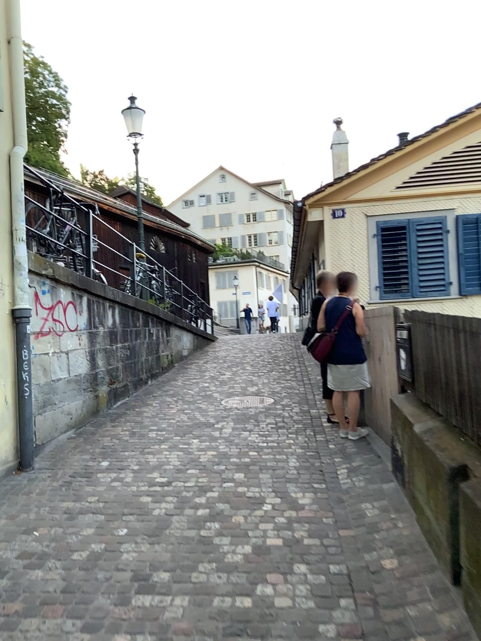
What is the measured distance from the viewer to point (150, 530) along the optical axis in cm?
323

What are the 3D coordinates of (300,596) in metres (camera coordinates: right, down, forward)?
(0.29, 1.34, 2.53)

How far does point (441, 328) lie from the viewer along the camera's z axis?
2877mm

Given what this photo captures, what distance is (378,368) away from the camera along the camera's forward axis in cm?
452

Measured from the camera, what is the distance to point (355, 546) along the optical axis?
2943 millimetres

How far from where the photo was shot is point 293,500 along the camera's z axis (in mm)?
3627

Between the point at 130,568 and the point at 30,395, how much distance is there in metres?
2.33

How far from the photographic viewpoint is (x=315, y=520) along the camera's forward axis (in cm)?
330

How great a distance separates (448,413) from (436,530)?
24.0 inches

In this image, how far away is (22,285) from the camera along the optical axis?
4555 mm

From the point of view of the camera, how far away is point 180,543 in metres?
3.06

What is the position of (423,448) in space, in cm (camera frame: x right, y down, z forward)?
(98, 72, 283)

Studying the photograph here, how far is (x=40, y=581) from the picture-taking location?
269 cm

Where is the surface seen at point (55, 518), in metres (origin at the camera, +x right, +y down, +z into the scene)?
(-1.19, 1.32, 3.44)

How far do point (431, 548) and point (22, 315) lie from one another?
3.57 m
